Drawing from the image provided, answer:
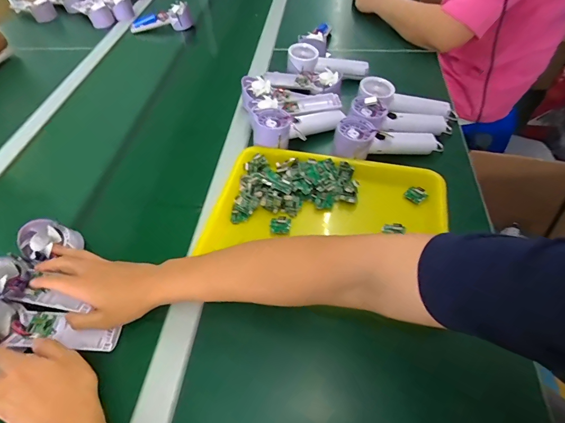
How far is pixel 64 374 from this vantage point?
34.8cm

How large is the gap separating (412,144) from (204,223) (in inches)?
14.83

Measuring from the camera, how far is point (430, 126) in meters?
0.603

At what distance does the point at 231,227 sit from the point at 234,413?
270 mm

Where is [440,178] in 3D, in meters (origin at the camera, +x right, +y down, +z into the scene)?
(0.242, -0.050, 0.512)

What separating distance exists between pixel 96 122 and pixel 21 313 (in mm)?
639

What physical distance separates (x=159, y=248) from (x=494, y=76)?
1.011 metres

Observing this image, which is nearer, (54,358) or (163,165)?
(54,358)

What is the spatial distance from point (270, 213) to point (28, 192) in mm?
755

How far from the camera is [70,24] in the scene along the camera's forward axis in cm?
102.4

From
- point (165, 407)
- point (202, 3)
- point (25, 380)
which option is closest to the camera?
point (25, 380)

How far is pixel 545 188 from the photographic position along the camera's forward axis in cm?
99.8

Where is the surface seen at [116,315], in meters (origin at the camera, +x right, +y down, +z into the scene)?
(-0.197, 0.123, 0.395)

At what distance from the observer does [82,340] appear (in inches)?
16.17

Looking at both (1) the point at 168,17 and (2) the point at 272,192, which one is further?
(1) the point at 168,17

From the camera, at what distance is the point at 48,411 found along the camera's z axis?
1.061ft

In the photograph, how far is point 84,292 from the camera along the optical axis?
1.298ft

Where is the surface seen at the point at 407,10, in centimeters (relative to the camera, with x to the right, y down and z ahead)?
(30.2, -48.6, 80.8)

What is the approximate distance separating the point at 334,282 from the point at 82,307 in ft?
1.029

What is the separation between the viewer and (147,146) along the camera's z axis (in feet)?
2.961

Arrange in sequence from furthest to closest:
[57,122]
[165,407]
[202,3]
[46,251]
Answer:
1. [202,3]
2. [57,122]
3. [46,251]
4. [165,407]

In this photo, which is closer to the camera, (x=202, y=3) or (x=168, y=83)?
(x=168, y=83)

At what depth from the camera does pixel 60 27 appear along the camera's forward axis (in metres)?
1.020
